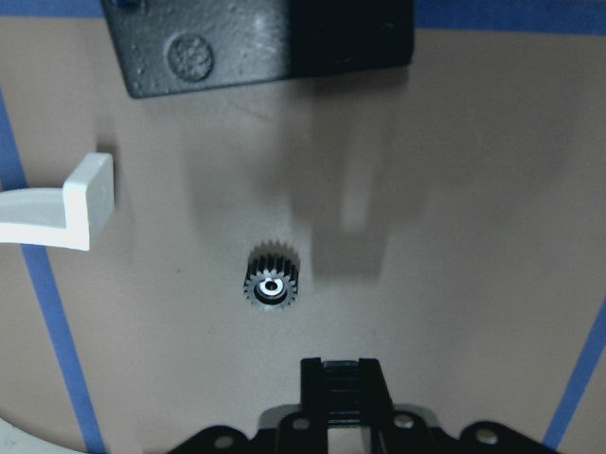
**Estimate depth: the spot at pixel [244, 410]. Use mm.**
220 millimeters

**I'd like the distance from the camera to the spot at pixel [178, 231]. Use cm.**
17.1 centimeters

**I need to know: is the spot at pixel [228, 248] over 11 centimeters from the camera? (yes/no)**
Yes

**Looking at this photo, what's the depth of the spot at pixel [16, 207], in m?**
0.152 meters

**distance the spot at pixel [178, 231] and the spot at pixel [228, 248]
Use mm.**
20 millimeters

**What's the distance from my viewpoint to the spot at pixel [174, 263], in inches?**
7.0 inches

